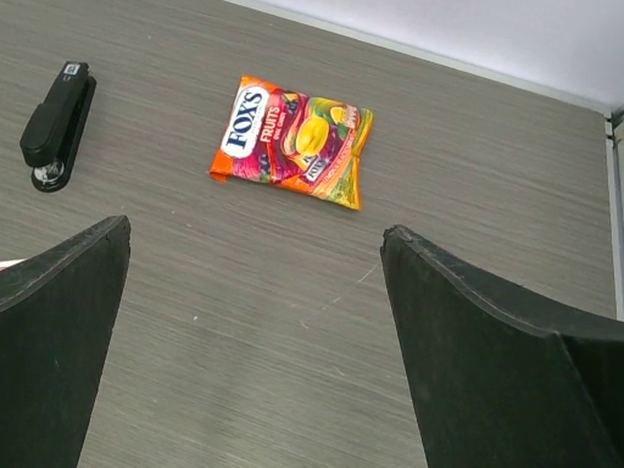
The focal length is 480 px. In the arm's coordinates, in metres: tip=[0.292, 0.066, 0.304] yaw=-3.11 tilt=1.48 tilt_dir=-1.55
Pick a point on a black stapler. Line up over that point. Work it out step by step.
Black stapler: pixel (50, 138)
Where the gripper would land: (234, 399)
Gap right in the picture ~ -0.180 m
Gap up in the picture ~ 0.210 m
Picture right, in the arm's axes = (cos(yaw), sin(yaw)) = (cos(-3.11), sin(-3.11)) = (-1.000, -0.032)
Picture up, in the arm's axes = (-sin(yaw), cos(yaw)) = (0.032, -1.000)
Move = gap right * picture right + gap up * picture up = -0.180 * (-1.000, -0.032) + 0.210 * (0.032, -1.000) = (0.187, -0.204) m
Goal = tip + move = (0.292, 0.066) + (0.187, -0.204) = (0.479, -0.138) m
Length of the move = sqrt(0.187**2 + (-0.204)**2) = 0.277 m
Lined up before moving (within 0.02 m)? 0.277 >= 0.02, so no
